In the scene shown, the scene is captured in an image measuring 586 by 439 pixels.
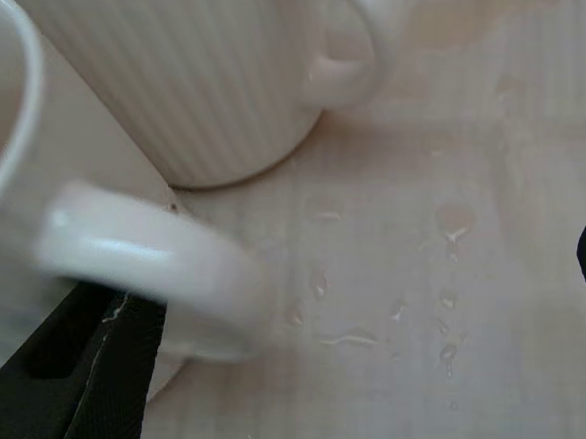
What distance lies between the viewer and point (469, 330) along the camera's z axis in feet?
0.52

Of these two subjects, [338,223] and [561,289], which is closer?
[561,289]

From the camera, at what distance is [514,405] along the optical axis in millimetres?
143

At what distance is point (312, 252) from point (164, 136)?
6.4cm

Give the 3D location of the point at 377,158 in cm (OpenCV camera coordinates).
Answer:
(3.3, -2.4, 19.8)

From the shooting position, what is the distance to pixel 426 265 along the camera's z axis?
0.17 metres

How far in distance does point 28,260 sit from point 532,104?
0.600 feet

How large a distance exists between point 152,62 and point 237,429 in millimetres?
112

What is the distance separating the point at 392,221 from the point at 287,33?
7.3cm

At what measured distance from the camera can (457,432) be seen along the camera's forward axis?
0.468 ft

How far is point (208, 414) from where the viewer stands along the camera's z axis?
16.2cm

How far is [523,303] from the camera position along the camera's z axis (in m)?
0.16

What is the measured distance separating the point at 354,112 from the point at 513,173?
69 mm

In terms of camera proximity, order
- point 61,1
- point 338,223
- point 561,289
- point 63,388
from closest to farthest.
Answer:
point 63,388
point 61,1
point 561,289
point 338,223

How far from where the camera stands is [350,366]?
159 mm

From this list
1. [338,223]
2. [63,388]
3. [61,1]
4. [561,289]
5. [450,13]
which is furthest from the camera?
[450,13]

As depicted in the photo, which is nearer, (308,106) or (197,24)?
(197,24)

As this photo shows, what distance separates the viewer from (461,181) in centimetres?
18.5

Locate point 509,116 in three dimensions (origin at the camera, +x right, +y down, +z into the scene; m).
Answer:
(0.086, -0.041, 0.196)

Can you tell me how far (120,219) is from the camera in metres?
0.10

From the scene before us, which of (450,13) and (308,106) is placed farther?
(450,13)

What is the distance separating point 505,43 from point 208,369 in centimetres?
18.1

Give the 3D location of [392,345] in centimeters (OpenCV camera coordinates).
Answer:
(3.2, 4.1, 16.0)
